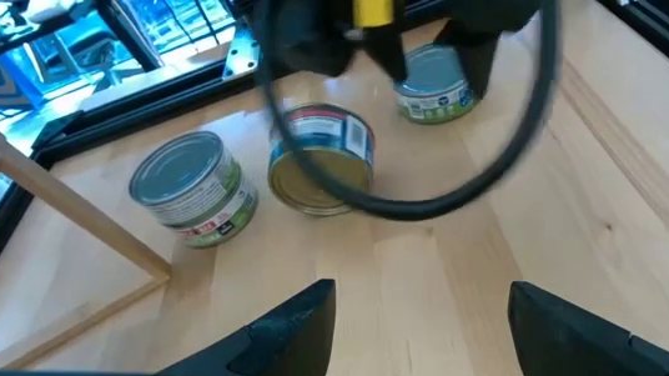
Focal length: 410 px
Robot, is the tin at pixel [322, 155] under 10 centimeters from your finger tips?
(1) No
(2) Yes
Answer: (1)
